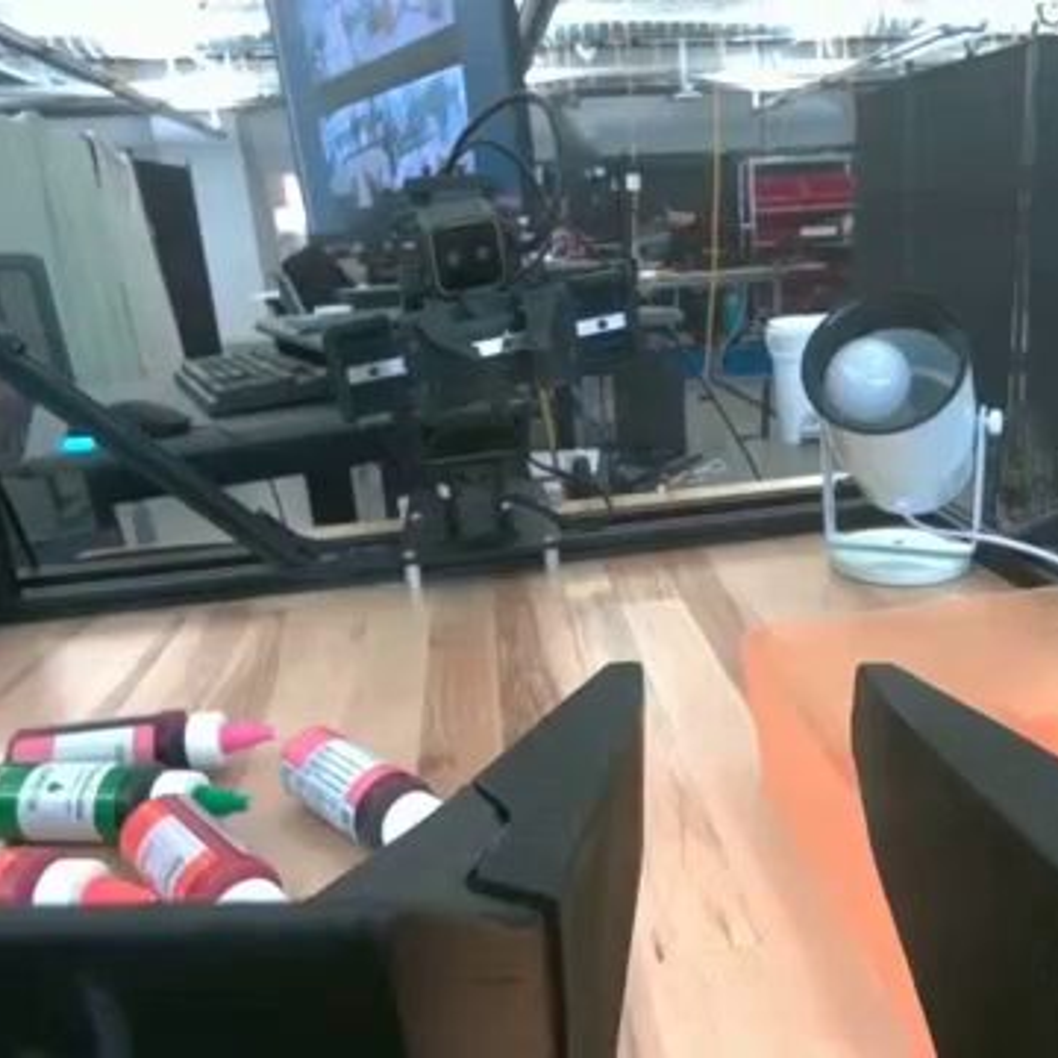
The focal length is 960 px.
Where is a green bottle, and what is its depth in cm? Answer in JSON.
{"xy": [45, 803], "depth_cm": 41.0}
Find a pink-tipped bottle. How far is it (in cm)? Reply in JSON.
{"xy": [180, 739], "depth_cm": 45.4}
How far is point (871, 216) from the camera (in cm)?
426.8
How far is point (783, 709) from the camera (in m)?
0.403
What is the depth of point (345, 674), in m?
0.587
